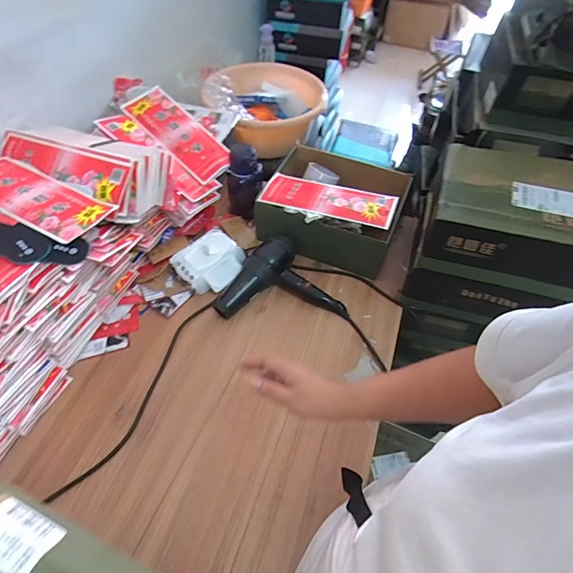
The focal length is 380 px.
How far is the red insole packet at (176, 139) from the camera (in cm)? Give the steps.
Edges: (138, 96), (221, 173)
True size ≈ 28.4 cm
Size in pixels = √((221 - 138)² + (173 - 96)²) = 113 px
Depth = focal length · true size / size in pixels = 380 · 28.4 / 113 = 95.5 cm
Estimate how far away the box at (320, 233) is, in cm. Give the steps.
Edges: (262, 190), (394, 233)
True size ≈ 34.6 cm
Size in pixels = √((394 - 262)² + (233 - 190)²) = 139 px
Depth = focal length · true size / size in pixels = 380 · 34.6 / 139 = 94.6 cm
